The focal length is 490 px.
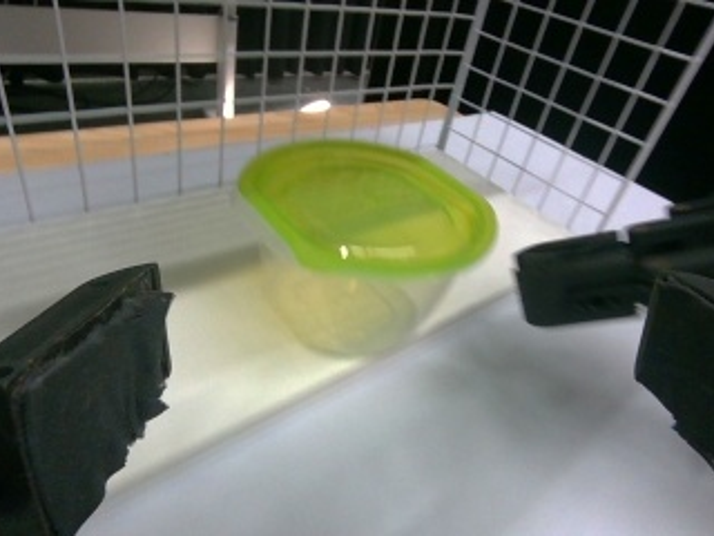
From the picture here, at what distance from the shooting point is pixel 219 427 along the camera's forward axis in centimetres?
17.6

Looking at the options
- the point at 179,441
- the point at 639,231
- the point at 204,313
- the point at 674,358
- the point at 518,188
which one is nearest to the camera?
the point at 674,358

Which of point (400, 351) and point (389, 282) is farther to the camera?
point (400, 351)

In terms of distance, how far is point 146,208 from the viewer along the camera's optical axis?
0.885ft

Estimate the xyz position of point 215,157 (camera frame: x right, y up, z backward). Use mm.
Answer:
(-100, 78, -341)

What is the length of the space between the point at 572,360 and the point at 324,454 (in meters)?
0.150

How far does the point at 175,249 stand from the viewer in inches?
9.74

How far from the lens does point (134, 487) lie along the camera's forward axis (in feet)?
0.527

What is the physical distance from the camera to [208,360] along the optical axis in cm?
19.8

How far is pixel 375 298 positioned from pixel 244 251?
10.4 cm

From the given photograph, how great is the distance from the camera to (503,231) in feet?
1.088

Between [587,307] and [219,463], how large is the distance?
0.147m

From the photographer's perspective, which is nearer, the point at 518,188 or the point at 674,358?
the point at 674,358

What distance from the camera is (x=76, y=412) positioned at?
64 mm

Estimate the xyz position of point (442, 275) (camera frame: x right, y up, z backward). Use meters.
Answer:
(0.031, -0.003, -0.173)

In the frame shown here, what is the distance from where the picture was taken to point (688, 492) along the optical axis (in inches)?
8.22

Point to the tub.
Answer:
(364, 224)

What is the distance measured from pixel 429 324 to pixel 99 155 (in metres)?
0.249
